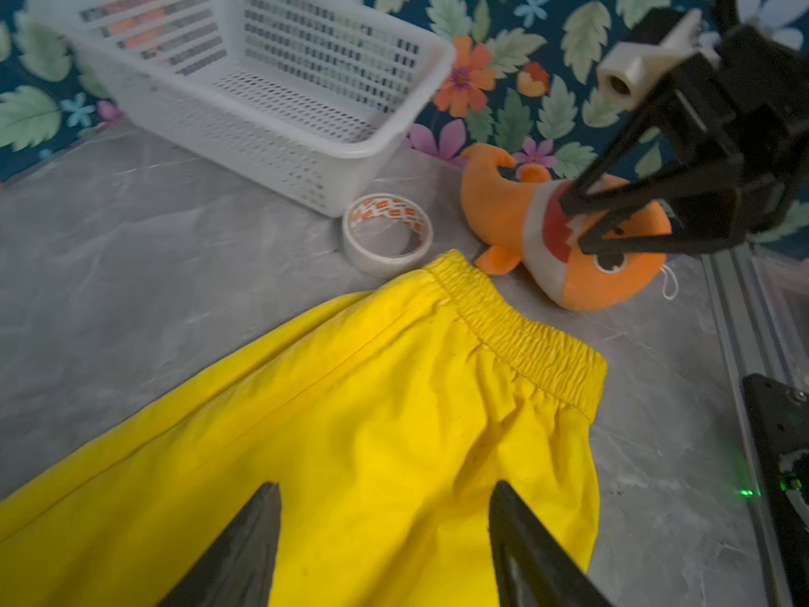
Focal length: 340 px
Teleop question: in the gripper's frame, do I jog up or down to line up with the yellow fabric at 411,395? Down.
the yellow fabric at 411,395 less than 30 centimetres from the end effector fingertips Yes.
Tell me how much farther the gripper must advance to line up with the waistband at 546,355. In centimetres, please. Roughly 15.5 centimetres.
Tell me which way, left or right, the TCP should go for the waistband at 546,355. Right.
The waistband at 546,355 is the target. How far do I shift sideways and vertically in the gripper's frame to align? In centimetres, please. Right 12.6 centimetres, down 6.0 centimetres.
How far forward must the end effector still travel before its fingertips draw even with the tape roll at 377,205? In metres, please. Roughly 0.309 metres.
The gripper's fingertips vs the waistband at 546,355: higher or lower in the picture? Lower.
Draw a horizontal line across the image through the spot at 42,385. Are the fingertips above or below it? Below.
